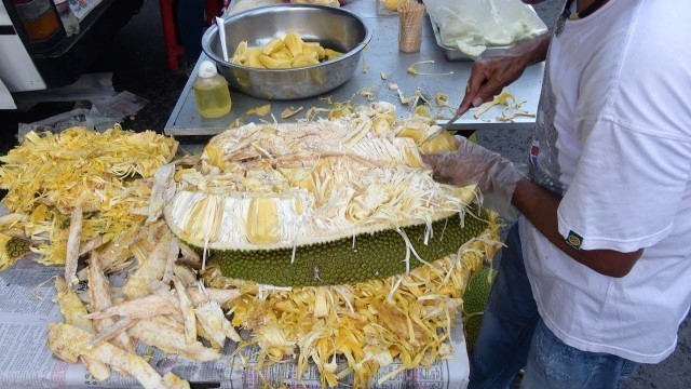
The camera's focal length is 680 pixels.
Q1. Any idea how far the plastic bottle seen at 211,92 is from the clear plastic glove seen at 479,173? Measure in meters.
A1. 0.699 meters

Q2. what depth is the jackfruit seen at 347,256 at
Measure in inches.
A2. 44.9 inches

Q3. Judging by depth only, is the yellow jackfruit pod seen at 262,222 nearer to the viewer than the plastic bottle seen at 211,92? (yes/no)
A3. yes

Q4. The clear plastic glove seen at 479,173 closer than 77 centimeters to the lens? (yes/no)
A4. no

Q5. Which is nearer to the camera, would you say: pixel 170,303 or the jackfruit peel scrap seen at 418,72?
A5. pixel 170,303

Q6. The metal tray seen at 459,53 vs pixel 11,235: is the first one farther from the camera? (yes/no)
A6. yes

